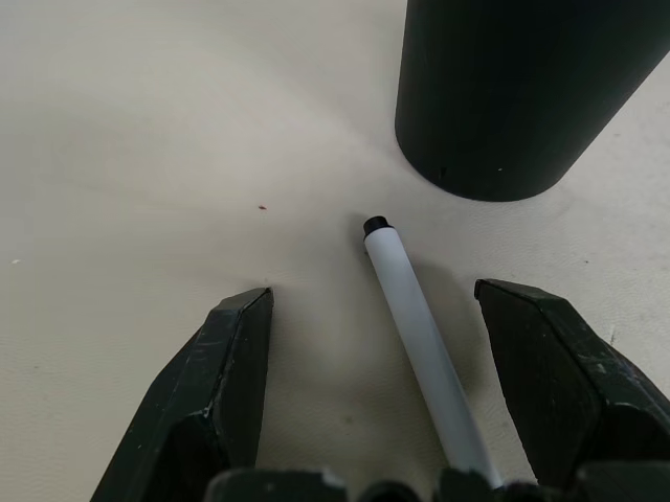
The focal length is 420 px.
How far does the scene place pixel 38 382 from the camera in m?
0.106

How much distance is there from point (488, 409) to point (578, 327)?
41mm

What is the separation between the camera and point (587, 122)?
10.7cm

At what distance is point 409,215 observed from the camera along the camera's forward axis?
5.33 inches

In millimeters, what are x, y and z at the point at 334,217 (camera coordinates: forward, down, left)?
(131, -12, 1)

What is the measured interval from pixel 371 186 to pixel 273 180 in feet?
0.107

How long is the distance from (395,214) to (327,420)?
6.8 centimetres

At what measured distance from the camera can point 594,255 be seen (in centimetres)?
12.9

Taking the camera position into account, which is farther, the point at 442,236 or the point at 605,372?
the point at 442,236

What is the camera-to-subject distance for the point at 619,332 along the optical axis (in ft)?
0.377

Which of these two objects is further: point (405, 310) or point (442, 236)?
point (442, 236)

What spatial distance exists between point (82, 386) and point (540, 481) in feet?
0.351

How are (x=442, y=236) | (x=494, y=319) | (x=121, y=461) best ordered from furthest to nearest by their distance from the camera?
(x=442, y=236)
(x=494, y=319)
(x=121, y=461)

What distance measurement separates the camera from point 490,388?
0.104m

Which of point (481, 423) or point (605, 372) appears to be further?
point (481, 423)

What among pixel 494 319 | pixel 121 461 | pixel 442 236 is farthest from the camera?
pixel 442 236

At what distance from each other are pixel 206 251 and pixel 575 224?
0.118m

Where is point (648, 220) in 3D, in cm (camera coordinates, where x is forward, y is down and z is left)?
(13.7, -1.1, -10.4)

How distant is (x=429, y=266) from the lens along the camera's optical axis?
12.5 centimetres

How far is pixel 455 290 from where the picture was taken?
0.396ft

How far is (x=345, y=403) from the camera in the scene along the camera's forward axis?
0.101m

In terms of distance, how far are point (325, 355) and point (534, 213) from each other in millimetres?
85

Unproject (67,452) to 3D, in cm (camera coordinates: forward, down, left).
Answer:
(9.7, 4.7, 6.4)
